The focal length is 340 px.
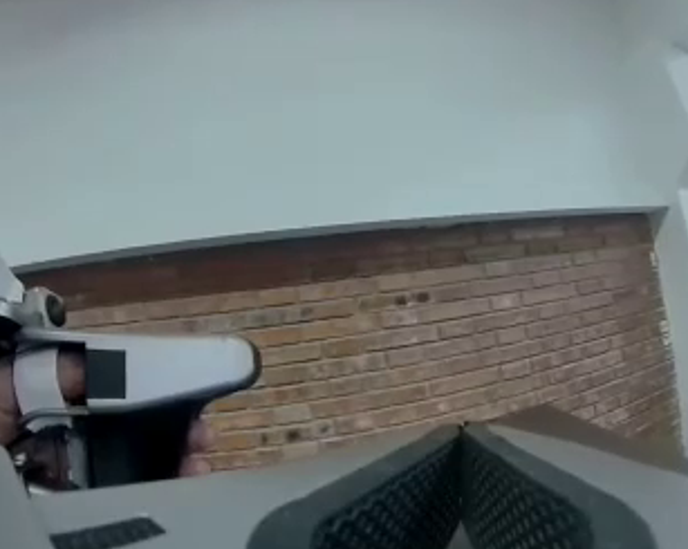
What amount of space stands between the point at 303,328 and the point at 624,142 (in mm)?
1364

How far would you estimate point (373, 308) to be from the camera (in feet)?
3.414

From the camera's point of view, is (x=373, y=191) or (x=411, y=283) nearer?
(x=373, y=191)

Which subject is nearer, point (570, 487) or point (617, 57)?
point (570, 487)

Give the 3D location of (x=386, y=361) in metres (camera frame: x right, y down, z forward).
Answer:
(0.121, 0.266, 1.017)

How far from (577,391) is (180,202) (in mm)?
1404

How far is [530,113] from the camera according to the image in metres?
0.974

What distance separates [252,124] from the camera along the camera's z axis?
0.991 metres

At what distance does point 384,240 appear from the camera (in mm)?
1065

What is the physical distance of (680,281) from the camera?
899 millimetres

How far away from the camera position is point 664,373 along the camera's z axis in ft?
3.102

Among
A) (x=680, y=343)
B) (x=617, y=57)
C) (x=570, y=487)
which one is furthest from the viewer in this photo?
(x=617, y=57)

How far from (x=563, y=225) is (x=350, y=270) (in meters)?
0.790

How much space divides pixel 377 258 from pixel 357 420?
19.43 inches

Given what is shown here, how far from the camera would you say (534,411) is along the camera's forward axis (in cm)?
93.1

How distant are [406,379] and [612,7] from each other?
198.1 cm

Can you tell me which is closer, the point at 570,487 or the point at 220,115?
the point at 570,487

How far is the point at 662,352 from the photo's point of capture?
958mm

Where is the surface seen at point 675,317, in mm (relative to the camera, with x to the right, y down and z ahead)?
(1312, 201, 931)

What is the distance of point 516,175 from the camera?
3.098 ft

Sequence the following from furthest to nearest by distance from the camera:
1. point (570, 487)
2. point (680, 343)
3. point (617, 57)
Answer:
point (617, 57), point (680, 343), point (570, 487)

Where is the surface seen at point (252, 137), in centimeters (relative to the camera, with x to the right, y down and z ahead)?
(-28.2, -39.0, 98.5)

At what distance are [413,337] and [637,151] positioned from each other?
1153mm
